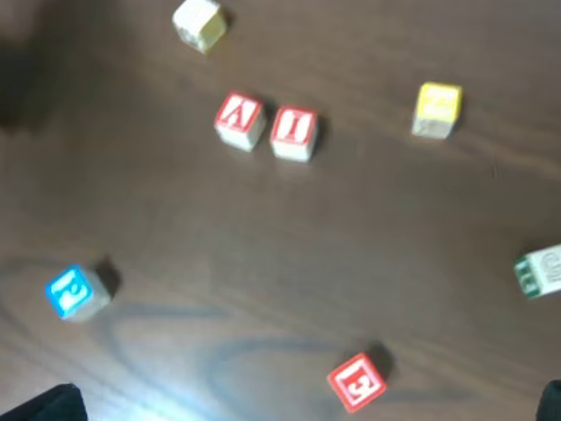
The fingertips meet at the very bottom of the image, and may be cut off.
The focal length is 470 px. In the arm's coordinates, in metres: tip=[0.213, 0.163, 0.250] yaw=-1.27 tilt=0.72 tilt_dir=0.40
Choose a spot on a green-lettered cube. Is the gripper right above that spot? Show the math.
Green-lettered cube: at (548, 272)
Going straight down, the gripper lands at: (335, 396)
Offset right in the picture ≈ 0.152 m
Offset up in the picture ≈ 0.086 m
Picture right, in the arm's axes = (cos(yaw), sin(yaw)) = (cos(-1.27), sin(-1.27)) = (0.296, -0.955)
Picture up, in the arm's axes = (-sin(yaw), cos(yaw)) = (0.955, 0.296)
Move = offset right × picture right + offset up × picture up = 0.152 × (0.296, -0.955) + 0.086 × (0.955, 0.296) = (0.127, -0.120) m
Target = tip + move = (0.213, 0.163) + (0.127, -0.120) = (0.340, 0.043) m
Distance to move = √(0.127² + (-0.120)²) = 0.175 m
Lined up (within 0.02 m)? 0.175 ≥ 0.02, so no
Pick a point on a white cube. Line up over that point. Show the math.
White cube: at (295, 132)
Going straight down, the gripper lands at: (335, 396)
Offset right in the picture ≈ -0.030 m
Offset up in the picture ≈ 0.201 m
Picture right, in the arm's axes = (cos(yaw), sin(yaw)) = (cos(-1.27), sin(-1.27)) = (0.296, -0.955)
Picture up, in the arm's axes = (-sin(yaw), cos(yaw)) = (0.955, 0.296)
Move = offset right × picture right + offset up × picture up = -0.030 × (0.296, -0.955) + 0.201 × (0.955, 0.296) = (0.183, 0.088) m
Target = tip + move = (0.213, 0.163) + (0.183, 0.088) = (0.396, 0.251) m
Distance to move = √(0.183² + 0.088²) = 0.203 m
Lined up already (within 0.02 m)? 0.203 ≥ 0.02, so no
